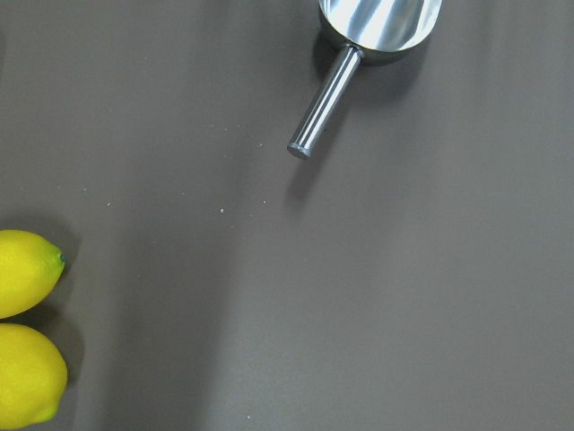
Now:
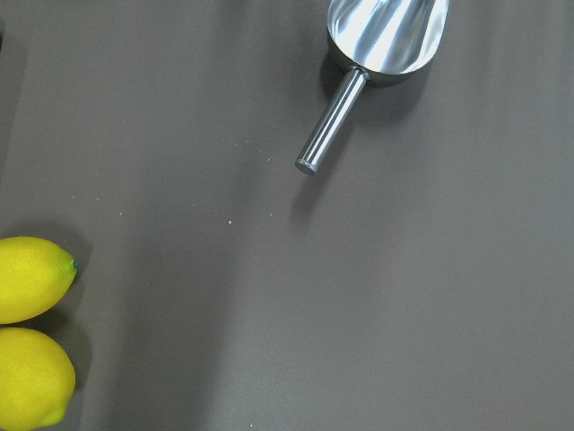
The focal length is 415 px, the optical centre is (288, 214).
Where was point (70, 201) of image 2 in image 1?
[56, 192]
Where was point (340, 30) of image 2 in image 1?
[332, 6]
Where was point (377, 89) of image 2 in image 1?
[372, 68]
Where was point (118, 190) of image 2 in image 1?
[106, 180]
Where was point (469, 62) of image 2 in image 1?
[468, 38]
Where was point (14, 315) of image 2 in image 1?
[0, 311]
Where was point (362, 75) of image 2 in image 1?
[356, 53]
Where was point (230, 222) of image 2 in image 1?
[222, 210]
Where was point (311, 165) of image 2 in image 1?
[304, 149]
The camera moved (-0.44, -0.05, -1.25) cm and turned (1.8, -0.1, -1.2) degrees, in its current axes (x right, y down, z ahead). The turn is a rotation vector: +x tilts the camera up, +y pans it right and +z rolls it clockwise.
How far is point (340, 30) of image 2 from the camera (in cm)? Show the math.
In image 1: (332, 6)
Lens distortion: small
Corrected for the turn = (332, 6) rotated by (-1.8, 0.1, 1.2) degrees = (336, 23)
Shift in y = 23 - 30 = -7 px, too small to triangulate
Depth ≈ 35.3 cm
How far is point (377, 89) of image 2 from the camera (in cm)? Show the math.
In image 1: (372, 68)
Lens distortion: small
Corrected for the turn = (372, 68) rotated by (-1.8, 0.1, 1.2) degrees = (375, 84)
Shift in y = 84 - 89 = -5 px, too small to triangulate
Depth ≈ 38.5 cm
